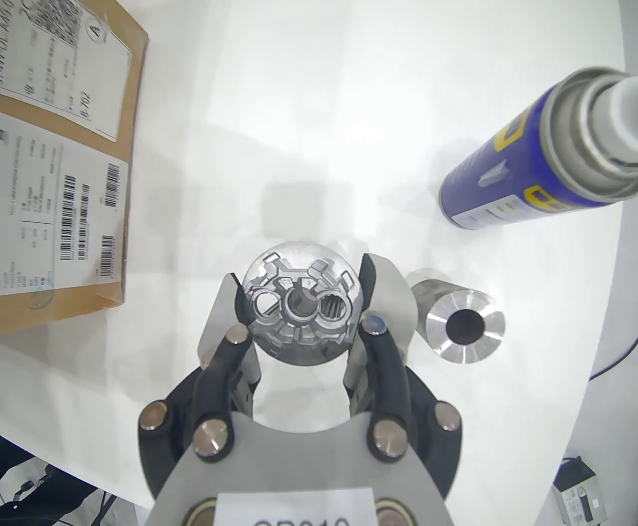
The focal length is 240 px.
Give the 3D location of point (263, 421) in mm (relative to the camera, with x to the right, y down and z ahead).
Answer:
(-40, 126, 198)

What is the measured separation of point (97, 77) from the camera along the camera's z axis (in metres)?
0.160

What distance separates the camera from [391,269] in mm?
108

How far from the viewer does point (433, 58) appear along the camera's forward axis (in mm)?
151

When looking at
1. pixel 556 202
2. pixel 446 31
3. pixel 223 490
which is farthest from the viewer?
pixel 446 31

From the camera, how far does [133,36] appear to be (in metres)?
0.175

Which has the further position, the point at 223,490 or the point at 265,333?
the point at 265,333

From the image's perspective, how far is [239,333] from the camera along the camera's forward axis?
0.089 m

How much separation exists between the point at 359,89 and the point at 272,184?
0.090m

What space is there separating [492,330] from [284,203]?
0.147 m

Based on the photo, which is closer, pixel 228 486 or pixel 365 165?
pixel 228 486

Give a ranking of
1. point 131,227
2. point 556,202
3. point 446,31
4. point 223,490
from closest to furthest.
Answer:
point 223,490 → point 556,202 → point 446,31 → point 131,227

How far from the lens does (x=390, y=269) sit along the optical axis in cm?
10.8

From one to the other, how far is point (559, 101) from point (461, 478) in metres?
0.239

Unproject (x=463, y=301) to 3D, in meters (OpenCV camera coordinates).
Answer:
(0.073, 0.017, 0.116)

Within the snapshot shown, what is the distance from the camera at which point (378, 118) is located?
16.1 cm

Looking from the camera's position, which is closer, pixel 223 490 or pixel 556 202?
pixel 223 490

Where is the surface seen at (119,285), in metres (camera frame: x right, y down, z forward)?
(-0.170, 0.016, 0.208)

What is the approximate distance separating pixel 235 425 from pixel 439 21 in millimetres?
249

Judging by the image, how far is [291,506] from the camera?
0.158 ft

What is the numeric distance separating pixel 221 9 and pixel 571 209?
26.3 cm

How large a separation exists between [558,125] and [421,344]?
0.145m

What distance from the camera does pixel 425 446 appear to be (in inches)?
2.52
